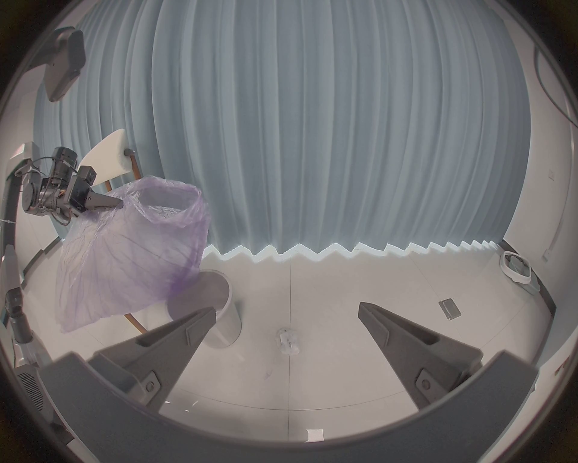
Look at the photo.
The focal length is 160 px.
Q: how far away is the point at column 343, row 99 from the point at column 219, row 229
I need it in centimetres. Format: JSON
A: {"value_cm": 84.8}
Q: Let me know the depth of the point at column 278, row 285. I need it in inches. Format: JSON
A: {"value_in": 28.0}
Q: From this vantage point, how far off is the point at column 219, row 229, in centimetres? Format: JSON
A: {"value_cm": 82.6}
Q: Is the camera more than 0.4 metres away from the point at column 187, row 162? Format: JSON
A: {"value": true}
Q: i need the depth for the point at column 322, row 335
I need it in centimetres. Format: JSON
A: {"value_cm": 50.6}
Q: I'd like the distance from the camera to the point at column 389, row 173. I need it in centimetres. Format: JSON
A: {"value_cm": 60.9}
